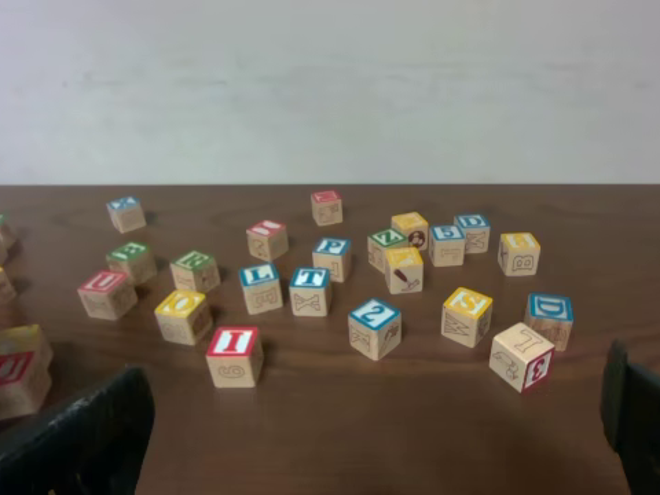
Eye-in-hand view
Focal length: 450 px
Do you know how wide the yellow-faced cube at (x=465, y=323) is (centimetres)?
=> 3.8
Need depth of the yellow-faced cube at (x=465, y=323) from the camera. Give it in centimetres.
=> 34.0
